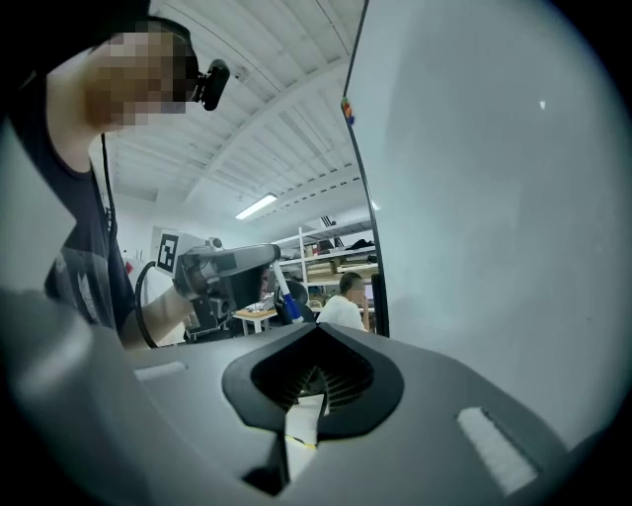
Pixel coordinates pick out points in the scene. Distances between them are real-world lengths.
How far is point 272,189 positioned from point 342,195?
53.78 inches

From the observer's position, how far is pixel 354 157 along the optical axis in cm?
207.0

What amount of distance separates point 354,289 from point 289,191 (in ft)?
8.04

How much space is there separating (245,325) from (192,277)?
274.7 centimetres

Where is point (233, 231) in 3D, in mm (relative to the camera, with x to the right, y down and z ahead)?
(-1980, -448, 3181)

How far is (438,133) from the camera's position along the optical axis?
0.12m

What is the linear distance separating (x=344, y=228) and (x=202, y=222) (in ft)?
9.01

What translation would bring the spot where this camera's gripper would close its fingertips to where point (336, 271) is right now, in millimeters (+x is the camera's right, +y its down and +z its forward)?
(257, 239, 2029)

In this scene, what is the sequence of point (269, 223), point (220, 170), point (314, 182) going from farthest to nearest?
point (269, 223) > point (314, 182) > point (220, 170)

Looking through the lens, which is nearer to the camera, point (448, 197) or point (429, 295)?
point (448, 197)

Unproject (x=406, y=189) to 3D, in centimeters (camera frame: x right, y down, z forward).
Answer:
(13.9, -9.9, 20.9)

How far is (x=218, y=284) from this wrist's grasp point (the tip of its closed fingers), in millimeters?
146

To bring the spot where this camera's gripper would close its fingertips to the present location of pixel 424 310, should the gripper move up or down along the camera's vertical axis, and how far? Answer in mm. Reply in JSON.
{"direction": "down", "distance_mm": 36}

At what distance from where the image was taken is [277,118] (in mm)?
1294

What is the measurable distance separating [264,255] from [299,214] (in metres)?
3.18

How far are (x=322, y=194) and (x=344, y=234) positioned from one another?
1.03 meters

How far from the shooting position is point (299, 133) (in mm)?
1561

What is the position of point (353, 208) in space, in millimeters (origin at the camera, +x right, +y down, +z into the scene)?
(695, -878, 2945)

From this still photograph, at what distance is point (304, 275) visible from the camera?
7.774 feet

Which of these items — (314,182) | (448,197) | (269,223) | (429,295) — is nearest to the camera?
(448,197)

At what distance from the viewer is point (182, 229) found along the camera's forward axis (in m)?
2.16

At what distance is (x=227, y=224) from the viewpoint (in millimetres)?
3069

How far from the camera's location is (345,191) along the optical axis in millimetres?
2768

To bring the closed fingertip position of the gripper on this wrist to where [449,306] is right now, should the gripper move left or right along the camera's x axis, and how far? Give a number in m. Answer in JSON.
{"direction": "right", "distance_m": 0.166}

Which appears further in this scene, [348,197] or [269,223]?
[269,223]

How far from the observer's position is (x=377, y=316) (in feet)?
1.05

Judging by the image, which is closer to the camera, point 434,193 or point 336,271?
point 434,193
